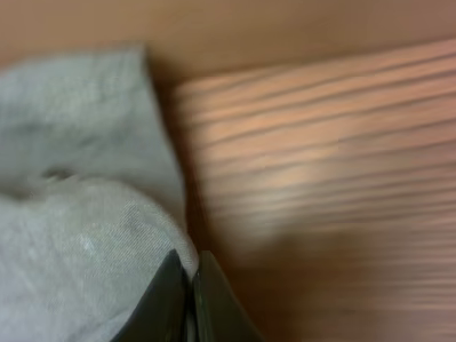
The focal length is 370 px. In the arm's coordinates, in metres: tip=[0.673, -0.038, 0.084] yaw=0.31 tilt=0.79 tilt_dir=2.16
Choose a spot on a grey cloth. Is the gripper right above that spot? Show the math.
Grey cloth: at (2, 232)
Where the gripper would land: (238, 265)
Offset right in the picture ≈ -0.119 m
Offset up in the picture ≈ 0.015 m
Picture right, in the arm's axes = (cos(yaw), sin(yaw)) = (cos(0.31), sin(0.31)) = (0.952, 0.305)
Picture up, in the arm's axes = (-sin(yaw), cos(yaw)) = (-0.305, 0.952)
Move = offset right × picture right + offset up × picture up = -0.119 × (0.952, 0.305) + 0.015 × (-0.305, 0.952) = (-0.118, -0.022) m
Target = tip + move = (0.673, -0.038) + (-0.118, -0.022) = (0.555, -0.060) m
Distance to move = √((-0.118)² + (-0.022)²) = 0.120 m
Lined up (within 0.02 m)? 0.120 ≥ 0.02, so no
